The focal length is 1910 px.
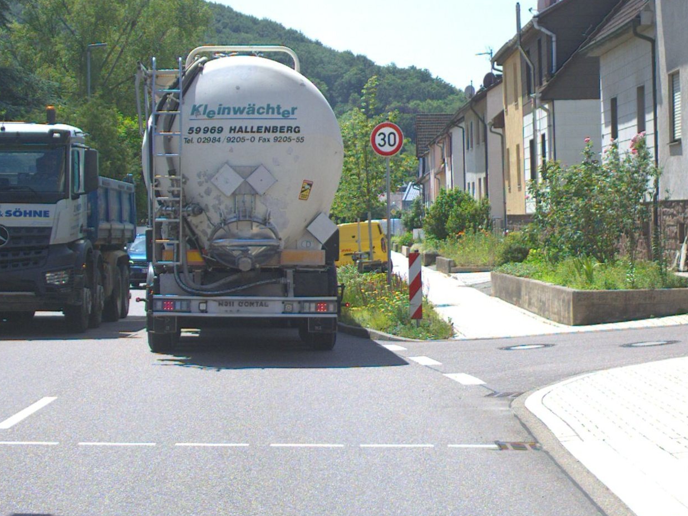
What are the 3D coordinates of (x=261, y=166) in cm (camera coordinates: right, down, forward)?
(-98, -110, 2291)

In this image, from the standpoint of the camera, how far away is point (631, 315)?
92.8 ft

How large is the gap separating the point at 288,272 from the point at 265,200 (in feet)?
3.89

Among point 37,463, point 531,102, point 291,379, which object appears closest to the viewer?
point 37,463

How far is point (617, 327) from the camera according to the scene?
89.9ft

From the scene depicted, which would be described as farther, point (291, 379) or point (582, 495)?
point (291, 379)

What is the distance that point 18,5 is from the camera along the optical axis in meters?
71.9

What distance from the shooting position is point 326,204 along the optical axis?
2344 centimetres

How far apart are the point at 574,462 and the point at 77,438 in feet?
12.7

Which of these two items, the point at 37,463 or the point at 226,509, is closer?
the point at 226,509

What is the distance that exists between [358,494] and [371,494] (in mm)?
81

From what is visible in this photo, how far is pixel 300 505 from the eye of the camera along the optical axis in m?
11.0

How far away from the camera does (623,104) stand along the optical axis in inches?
1732

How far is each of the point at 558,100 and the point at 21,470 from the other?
42.7m

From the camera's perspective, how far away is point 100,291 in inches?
1230

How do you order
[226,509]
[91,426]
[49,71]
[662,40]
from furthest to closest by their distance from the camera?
1. [49,71]
2. [662,40]
3. [91,426]
4. [226,509]

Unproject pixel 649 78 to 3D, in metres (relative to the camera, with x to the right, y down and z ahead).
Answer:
(6.36, -3.72, 39.67)

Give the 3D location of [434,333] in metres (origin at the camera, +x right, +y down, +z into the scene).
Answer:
(1.36, 1.11, 28.53)

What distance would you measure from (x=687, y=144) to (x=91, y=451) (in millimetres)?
23227

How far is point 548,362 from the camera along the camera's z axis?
22.1 m

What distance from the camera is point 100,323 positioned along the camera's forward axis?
31.6 meters

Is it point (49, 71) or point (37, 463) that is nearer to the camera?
point (37, 463)

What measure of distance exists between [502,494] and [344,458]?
2.04m
